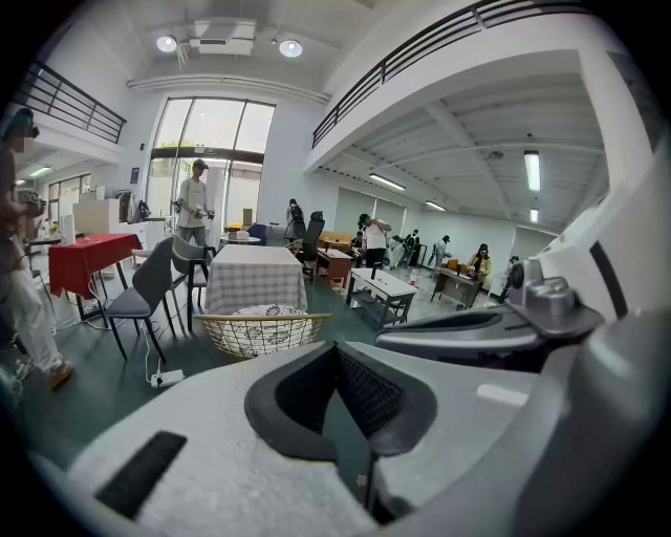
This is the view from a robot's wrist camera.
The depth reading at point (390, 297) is 1.40 m.
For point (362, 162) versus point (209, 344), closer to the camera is point (209, 344).
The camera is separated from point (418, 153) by 2.52 m.
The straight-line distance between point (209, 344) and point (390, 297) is 1.58 m.
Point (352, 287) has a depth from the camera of 2.04 m.
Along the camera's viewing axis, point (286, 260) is 1.21 m out.
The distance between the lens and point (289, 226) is 3.79 m.
